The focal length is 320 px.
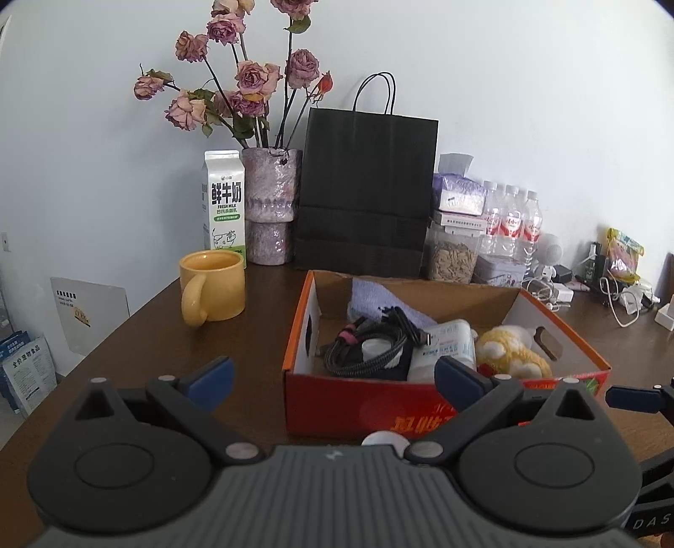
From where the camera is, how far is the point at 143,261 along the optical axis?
30.50 inches

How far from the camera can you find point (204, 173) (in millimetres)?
533

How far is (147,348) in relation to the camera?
33.4cm

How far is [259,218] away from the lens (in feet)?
1.955

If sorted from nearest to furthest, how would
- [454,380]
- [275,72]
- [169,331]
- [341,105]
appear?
[454,380], [169,331], [275,72], [341,105]

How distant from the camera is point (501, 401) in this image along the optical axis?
0.075 metres

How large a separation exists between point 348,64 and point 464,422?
0.732m

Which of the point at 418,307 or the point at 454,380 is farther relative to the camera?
the point at 418,307

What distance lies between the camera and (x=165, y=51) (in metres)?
0.565

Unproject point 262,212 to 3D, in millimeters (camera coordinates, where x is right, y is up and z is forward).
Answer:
(-141, 133, 591)

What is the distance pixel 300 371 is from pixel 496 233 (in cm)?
59.2

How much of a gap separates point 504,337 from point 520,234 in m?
0.467

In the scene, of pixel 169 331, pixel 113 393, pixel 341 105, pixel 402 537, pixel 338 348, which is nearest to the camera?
pixel 402 537

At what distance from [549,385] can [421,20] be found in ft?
2.515

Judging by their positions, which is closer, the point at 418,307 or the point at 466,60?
the point at 418,307

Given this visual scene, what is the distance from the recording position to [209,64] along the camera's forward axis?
583 millimetres

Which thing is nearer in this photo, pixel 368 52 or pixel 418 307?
pixel 418 307

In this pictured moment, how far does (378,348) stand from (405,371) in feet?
0.118

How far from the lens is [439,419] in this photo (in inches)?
9.13

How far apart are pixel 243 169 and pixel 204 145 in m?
0.219

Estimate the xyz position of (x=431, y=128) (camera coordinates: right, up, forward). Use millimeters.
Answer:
(181, 287, 523)

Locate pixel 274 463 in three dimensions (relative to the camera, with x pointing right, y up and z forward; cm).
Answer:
(-1.2, -3.6, 5.4)

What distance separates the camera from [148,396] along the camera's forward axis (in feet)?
0.256
